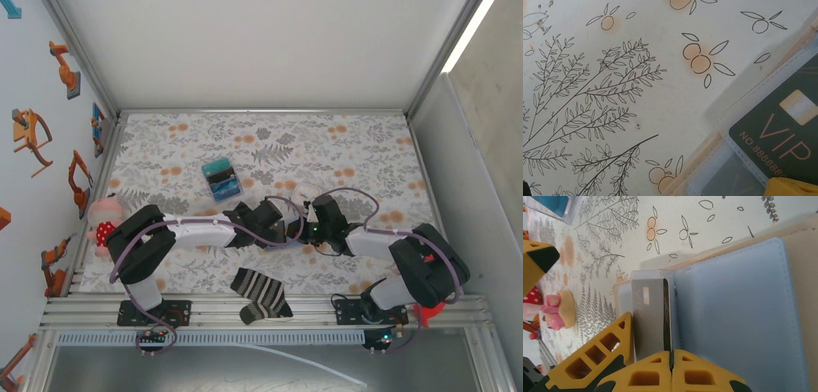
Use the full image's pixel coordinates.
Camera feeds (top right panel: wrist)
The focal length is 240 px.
- right shift needed to reach the dark VIP card at (x=793, y=132)? True or false?
- True
- To aim the TCP right at the dark VIP card at (x=793, y=132), is that up or down in the image? Answer in a sentence.
- That's a move up.
- Along the gripper's axis, how far is the dark VIP card at (x=793, y=132) ahead of the jaws? Tell me briefly.
- About 6 millimetres, forward only.
